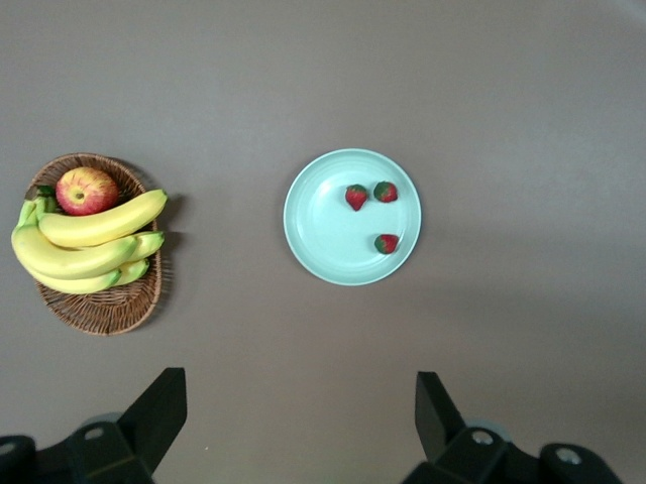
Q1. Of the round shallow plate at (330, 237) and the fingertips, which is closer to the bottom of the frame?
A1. the fingertips

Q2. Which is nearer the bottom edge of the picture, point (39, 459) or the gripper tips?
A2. point (39, 459)

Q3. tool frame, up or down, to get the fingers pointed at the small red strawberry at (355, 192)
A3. up

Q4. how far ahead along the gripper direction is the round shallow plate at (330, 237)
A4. 43.3cm

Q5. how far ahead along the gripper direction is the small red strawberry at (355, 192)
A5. 40.3cm

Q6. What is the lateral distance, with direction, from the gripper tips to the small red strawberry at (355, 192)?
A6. 5.2cm to the right

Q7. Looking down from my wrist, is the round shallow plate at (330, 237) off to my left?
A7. no

